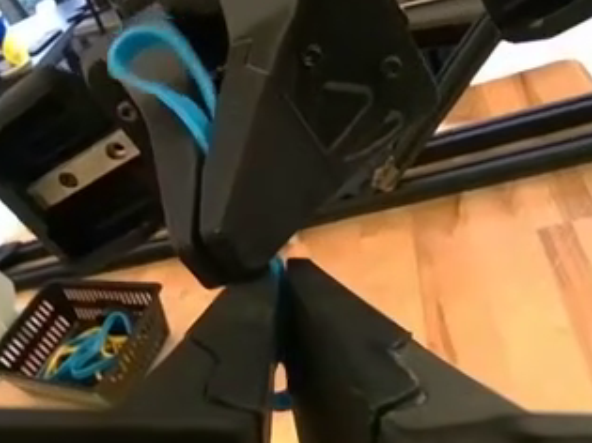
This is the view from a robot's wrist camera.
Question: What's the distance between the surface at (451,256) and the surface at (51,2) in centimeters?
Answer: About 318.4 centimeters.

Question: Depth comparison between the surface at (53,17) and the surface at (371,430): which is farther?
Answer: The surface at (53,17).

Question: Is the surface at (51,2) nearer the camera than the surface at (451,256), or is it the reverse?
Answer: The surface at (451,256).

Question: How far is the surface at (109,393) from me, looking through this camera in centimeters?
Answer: About 48.2 centimeters.

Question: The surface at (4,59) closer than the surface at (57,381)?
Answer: No.

